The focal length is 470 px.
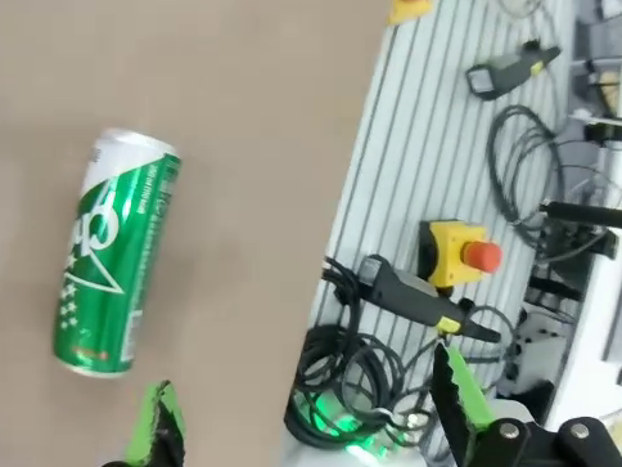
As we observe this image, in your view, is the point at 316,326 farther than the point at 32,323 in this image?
Yes

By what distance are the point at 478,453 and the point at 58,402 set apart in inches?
11.06

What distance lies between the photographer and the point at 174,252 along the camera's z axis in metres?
0.30

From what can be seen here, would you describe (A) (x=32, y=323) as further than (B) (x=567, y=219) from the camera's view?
No

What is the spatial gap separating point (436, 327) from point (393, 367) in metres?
0.08

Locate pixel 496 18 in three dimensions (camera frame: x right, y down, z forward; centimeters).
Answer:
(28.4, -33.4, 62.8)

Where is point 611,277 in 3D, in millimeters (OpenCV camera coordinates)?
(547, 76, 724)

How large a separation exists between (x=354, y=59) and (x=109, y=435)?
1.111 feet

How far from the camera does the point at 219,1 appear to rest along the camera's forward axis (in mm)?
292

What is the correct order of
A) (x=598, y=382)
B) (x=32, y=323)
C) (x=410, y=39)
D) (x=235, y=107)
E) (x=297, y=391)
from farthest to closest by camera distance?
1. (x=598, y=382)
2. (x=410, y=39)
3. (x=297, y=391)
4. (x=235, y=107)
5. (x=32, y=323)

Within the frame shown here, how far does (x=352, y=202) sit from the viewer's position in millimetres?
544

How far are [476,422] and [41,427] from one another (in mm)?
288

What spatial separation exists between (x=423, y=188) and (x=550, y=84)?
37.0 centimetres

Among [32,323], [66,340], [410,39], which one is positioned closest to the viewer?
[66,340]

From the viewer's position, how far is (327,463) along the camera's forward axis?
0.50 m

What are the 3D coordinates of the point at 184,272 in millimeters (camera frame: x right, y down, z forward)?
(-86, 26, 306)

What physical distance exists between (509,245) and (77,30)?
2.211 ft

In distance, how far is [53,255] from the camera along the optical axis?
0.849ft

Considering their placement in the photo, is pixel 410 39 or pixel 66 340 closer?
pixel 66 340

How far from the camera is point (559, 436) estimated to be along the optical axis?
90 millimetres

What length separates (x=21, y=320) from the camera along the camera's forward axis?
250 mm

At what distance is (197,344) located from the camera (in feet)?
1.04

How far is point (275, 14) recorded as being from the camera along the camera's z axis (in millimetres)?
315
